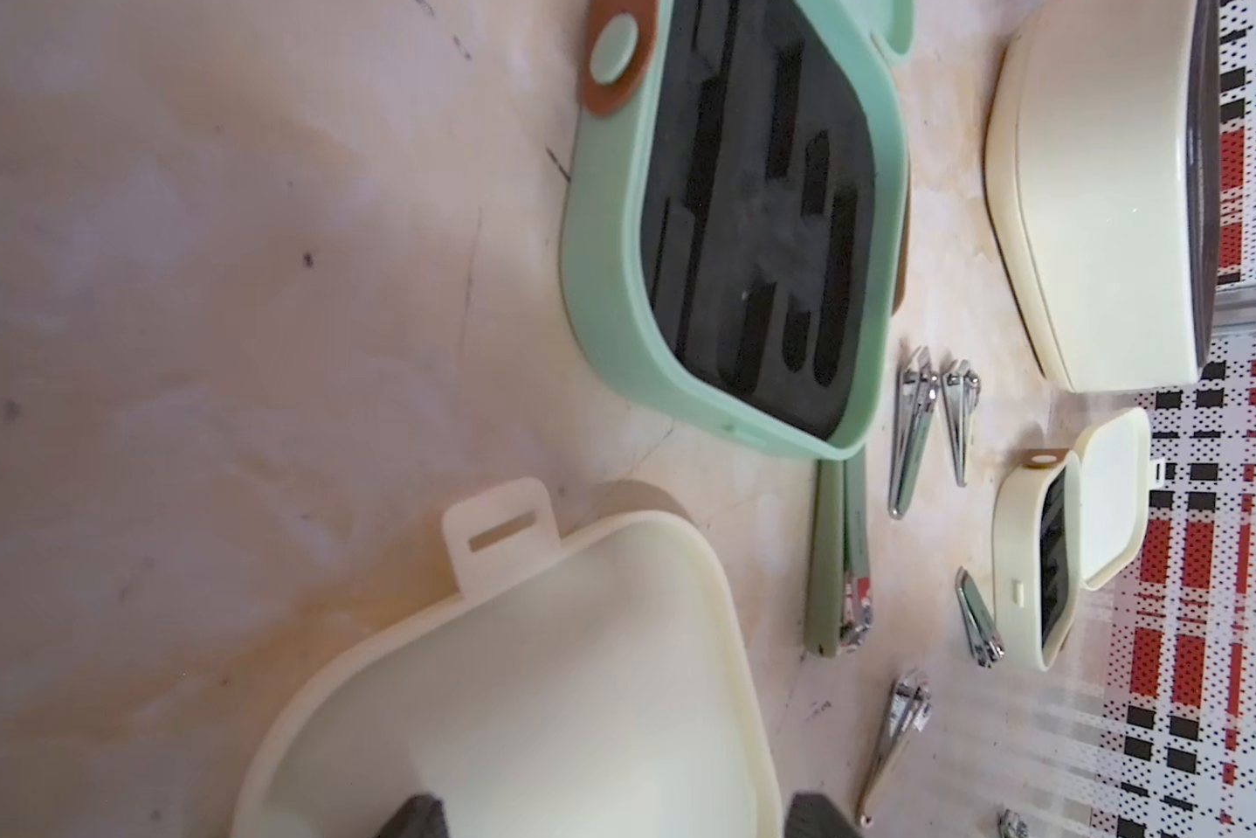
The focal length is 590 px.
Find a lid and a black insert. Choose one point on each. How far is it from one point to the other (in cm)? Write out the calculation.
Lid: at (1113, 446), depth: about 39.9 cm
Black insert: at (763, 177), depth: about 14.4 cm
Gap in the image plane: about 30.9 cm
Depth gap = 39.9 - 14.4 = 25.5 cm
Straight-line distance = sqrt(gap in the image plane^2 + depth gap^2) = sqrt(30.9^2 + 25.5^2) = 40.1 cm
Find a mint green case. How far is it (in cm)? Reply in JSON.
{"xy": [617, 308], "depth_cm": 10.7}
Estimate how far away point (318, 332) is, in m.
0.087
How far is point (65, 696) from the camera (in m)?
0.070
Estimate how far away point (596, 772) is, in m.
0.125
